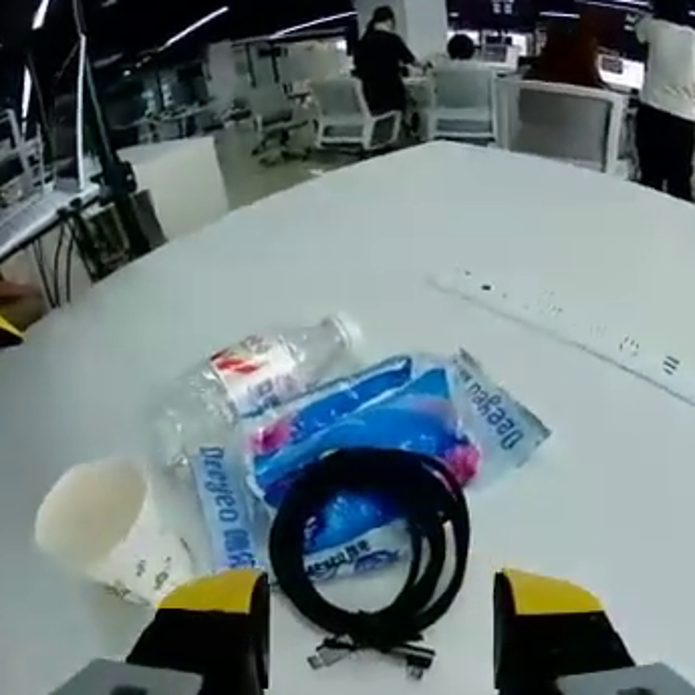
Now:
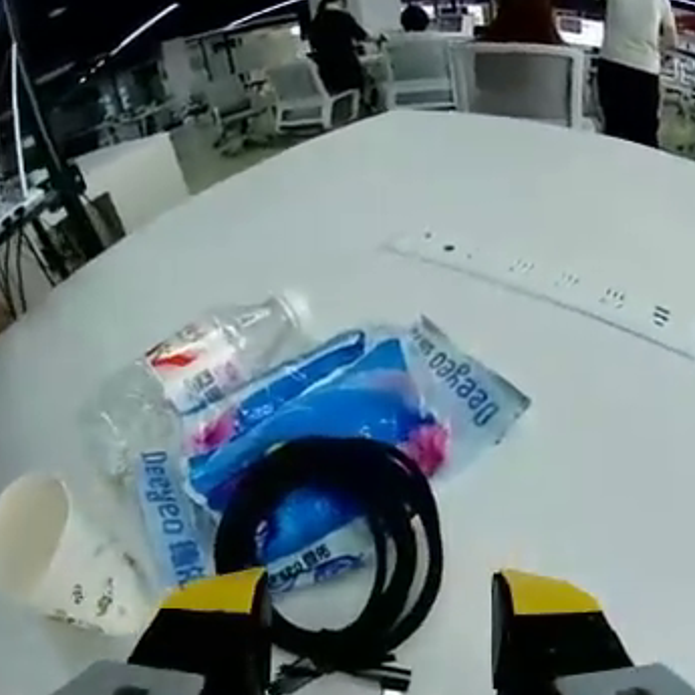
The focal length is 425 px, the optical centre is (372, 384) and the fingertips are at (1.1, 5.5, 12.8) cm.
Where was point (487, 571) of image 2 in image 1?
[490, 570]
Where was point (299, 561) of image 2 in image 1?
[342, 552]
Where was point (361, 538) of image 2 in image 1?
[398, 537]
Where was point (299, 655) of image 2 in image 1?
[336, 633]
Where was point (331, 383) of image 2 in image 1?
[382, 403]
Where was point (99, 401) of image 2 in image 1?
[162, 396]
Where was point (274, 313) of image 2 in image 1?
[329, 333]
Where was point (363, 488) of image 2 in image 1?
[403, 494]
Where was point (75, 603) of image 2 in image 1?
[137, 576]
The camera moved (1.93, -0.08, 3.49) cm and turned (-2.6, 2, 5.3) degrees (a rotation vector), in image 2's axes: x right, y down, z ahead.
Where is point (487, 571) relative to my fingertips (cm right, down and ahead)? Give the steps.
In image 1: (490, 570)
Lens distortion: too large to triangulate
Estimated depth ≈ 18.2 cm
Right of the camera ≈ 5.4 cm
Down from the camera ≈ 8.8 cm
Offset = (right, down, depth) - fingertips = (5.4, 8.8, 18.2) - (1.1, 5.5, 12.8) = (4.3, 3.3, 5.4) cm
Between the fingers? no
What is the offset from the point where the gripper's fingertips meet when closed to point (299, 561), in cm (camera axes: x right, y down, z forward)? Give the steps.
In image 1: (342, 552)
Lens distortion: too large to triangulate
Estimated depth ≈ 19.0 cm
Right of the camera ≈ -3.5 cm
Down from the camera ≈ 8.5 cm
Offset = (right, down, depth) - fingertips = (-3.5, 8.5, 19.0) - (1.1, 5.5, 12.8) = (-4.6, 3.0, 6.2) cm
Between the fingers? no
